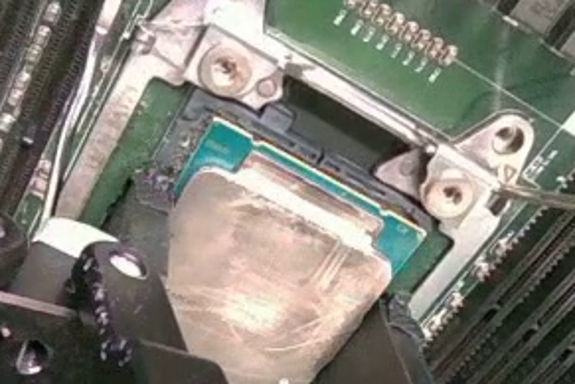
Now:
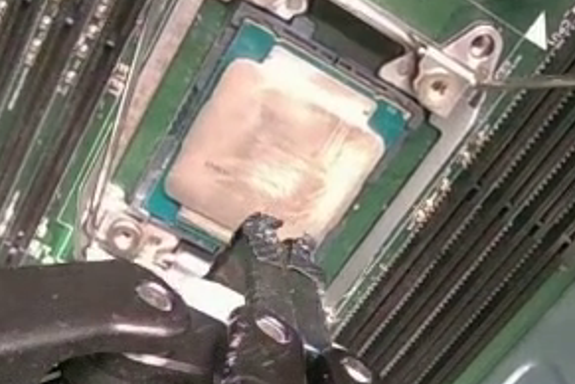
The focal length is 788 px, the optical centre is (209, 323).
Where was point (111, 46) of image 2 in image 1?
[29, 143]
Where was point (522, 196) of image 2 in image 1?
[553, 317]
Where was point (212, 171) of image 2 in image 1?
hidden
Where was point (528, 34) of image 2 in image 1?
[566, 125]
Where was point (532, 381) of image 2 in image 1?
out of view
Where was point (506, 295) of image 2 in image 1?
out of view
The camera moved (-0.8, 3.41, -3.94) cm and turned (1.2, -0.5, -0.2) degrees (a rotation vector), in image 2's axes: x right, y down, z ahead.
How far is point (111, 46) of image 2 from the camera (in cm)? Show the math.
In image 1: (29, 143)
Lens distortion: small
Without the rotation = (29, 143) rotated by (-1.2, 0.5, 0.2) degrees = (38, 160)
Shift in y = 160 − 46 = 114 px
Pixels from centre = 160 − 323 = -163 px
Depth = (focal length × move down − pixels from centre × move ahead) / shift = (788 × 3.41 − (-163) × (-3.94)) / 114 = (2687.08 − 642.22) / 114 = 2044.86 / 114 = 17.9 cm
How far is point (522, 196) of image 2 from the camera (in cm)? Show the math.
In image 1: (553, 317)
Lens distortion: small
Without the rotation = (553, 317) rotated by (-1.2, 0.5, 0.2) degrees = (561, 335)
Shift in y = 335 − 196 = 139 px
Pixels from centre = 335 − 323 = 12 px
Depth = (focal length × move down − pixels from centre × move ahead) / shift = (788 × 3.41 − 12 × (-3.94)) / 139 = (2687.08 − (-47.28)) / 139 = 2734.36 / 139 = 19.7 cm
